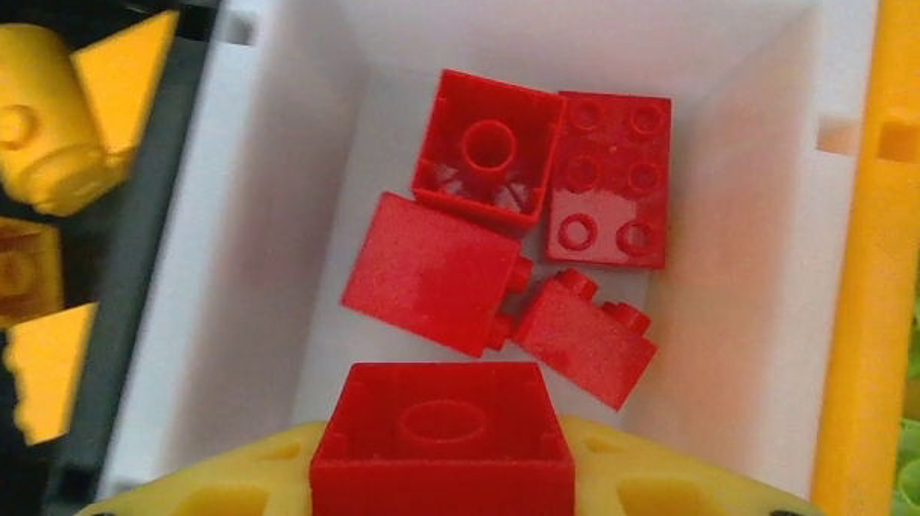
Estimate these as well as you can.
<question>If the white bin located at <252, 240> were shoved to the right across the picture, would it head toward the edge or the middle?
[A] the edge
[B] the middle</question>
<answer>B</answer>
<question>Moving the white bin located at <252, 240> the least distance sideways to touch a side border, which border, left or right, would it touch?
[A] right
[B] left</question>
<answer>B</answer>
